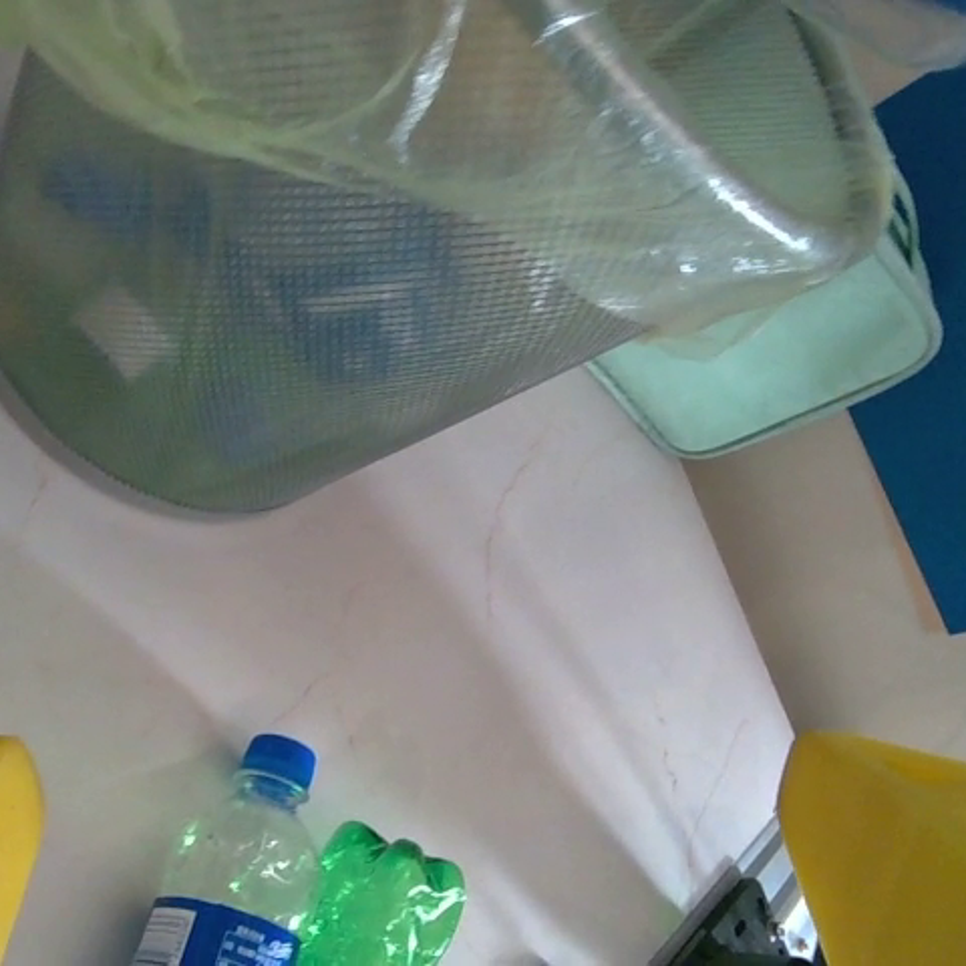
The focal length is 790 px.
### Please report the left/right offset of the blue label near 226,934 from the gripper. Roughly is fine. Spell it out.
left by six centimetres

### Would the gripper still be short of the blue label near 226,934 after advancing 5 centimetres in the direction it points?
yes

### Is 10 centimetres more than the distance from the fingertips to the green bottle near 385,906?
no

